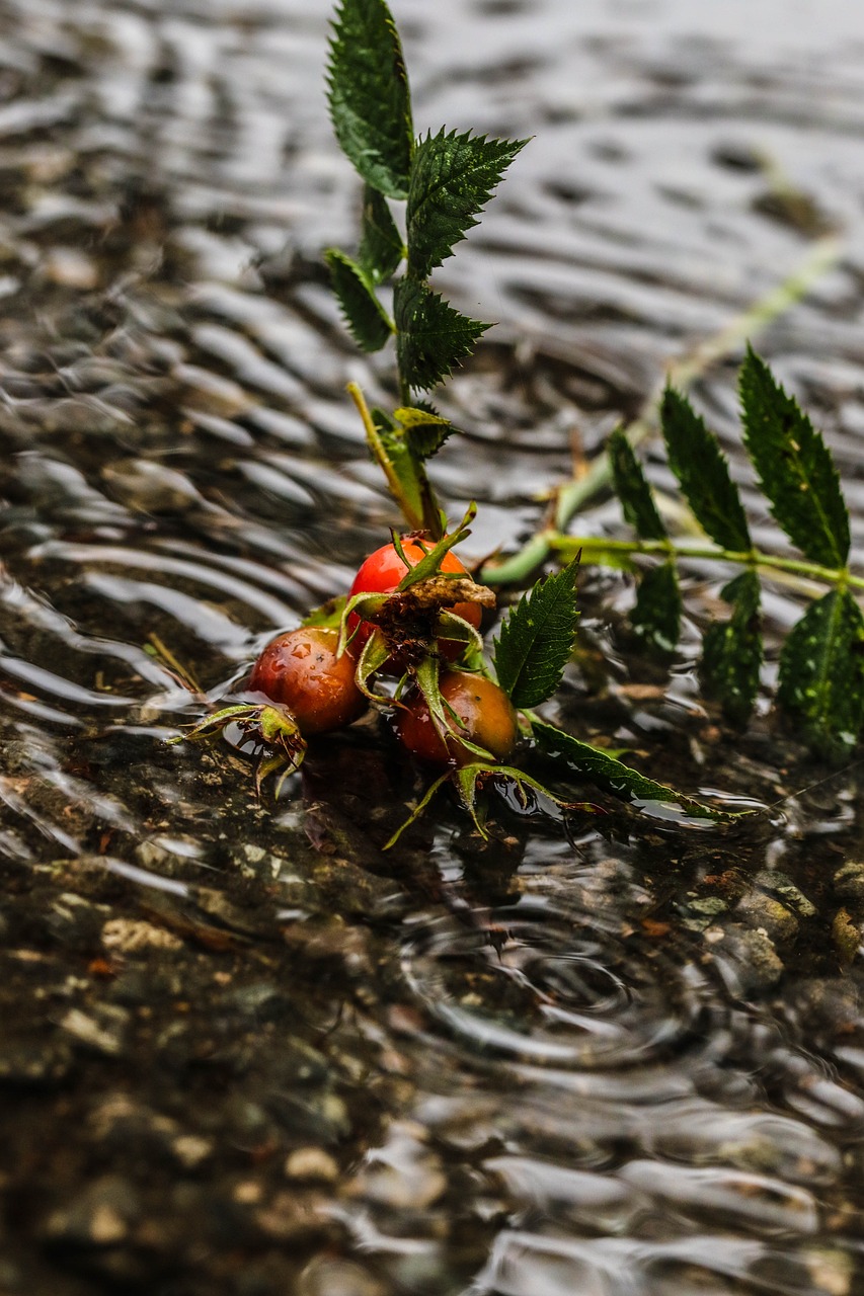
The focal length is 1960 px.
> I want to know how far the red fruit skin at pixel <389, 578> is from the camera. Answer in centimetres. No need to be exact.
23cm
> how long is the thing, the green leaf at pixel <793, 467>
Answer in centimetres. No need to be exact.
3cm
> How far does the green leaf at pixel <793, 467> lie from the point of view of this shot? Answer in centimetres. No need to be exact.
26cm
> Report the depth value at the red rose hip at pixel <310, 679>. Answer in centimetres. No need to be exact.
24cm
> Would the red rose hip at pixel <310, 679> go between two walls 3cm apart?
Yes
